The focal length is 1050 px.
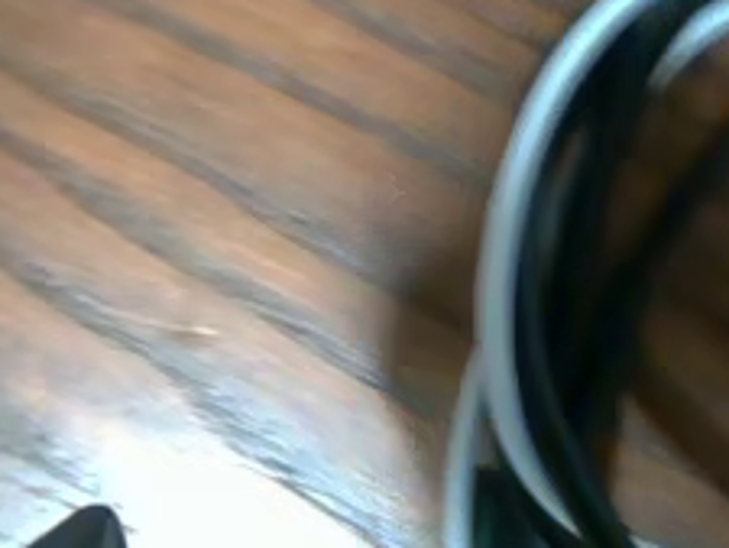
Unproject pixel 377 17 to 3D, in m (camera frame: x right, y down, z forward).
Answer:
(0.002, -0.035, 0.141)

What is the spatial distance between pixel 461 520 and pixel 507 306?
1.20 inches

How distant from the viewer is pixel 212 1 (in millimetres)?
145

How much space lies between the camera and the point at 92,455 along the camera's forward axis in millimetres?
150

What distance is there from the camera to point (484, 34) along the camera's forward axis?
0.139 meters

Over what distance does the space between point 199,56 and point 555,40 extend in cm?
4.9

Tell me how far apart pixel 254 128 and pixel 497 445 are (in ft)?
0.176

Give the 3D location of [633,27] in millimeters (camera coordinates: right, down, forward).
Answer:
(35, -32, 132)

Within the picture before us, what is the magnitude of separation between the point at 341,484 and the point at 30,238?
5.5cm

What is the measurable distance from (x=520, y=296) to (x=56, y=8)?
76 mm

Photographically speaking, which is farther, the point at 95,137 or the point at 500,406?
the point at 95,137

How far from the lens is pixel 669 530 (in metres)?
0.137

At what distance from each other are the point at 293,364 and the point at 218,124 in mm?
34

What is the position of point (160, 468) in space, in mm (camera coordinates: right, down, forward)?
(-28, 26, 148)

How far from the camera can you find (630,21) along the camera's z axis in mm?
132

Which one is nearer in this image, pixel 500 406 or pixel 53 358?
pixel 500 406

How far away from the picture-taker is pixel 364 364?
14.3cm

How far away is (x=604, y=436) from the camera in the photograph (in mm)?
138

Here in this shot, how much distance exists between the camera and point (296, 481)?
14.5 cm

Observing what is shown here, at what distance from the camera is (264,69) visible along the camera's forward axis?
14.4 cm
